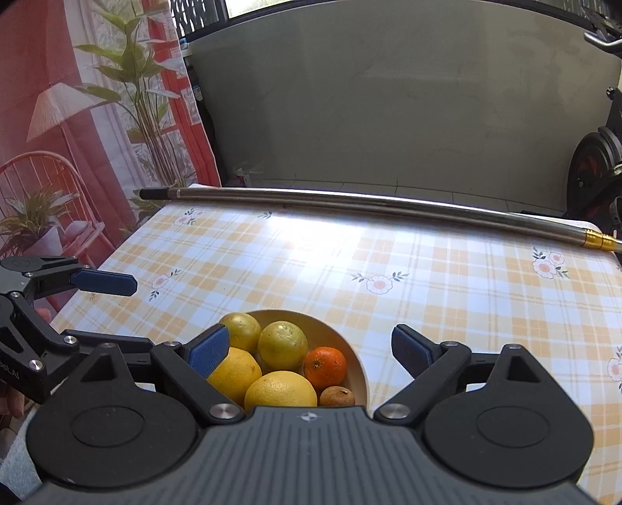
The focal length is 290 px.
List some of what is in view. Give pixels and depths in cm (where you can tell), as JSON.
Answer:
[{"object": "long metal pole", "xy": [350, 202], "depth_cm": 45.7}, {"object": "red curtain", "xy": [58, 117]}, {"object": "tan bowl", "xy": [358, 365], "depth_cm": 23.7}]

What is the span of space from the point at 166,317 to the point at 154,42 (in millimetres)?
921

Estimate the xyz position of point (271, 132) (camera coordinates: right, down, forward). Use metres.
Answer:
(-0.209, -0.698, 1.526)

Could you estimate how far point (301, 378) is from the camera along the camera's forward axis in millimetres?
217

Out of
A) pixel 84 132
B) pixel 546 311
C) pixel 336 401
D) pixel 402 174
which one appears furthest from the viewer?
pixel 402 174

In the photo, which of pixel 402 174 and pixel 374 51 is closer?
pixel 374 51

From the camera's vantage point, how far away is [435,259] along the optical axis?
1.158 feet

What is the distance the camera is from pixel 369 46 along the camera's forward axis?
3.356 ft

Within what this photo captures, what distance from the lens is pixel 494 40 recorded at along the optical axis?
76.5 cm

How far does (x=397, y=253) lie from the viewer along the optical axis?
374mm

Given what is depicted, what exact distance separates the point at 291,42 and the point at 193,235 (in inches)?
47.10

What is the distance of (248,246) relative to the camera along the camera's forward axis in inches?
17.32

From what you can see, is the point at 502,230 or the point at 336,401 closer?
the point at 336,401

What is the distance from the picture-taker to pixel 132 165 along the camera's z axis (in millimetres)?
788

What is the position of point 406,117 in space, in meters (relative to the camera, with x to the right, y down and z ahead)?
(0.454, -0.649, 1.196)

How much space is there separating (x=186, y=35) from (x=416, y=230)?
1.840 meters

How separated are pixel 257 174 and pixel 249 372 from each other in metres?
1.619

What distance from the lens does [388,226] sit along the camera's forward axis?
1.385 feet
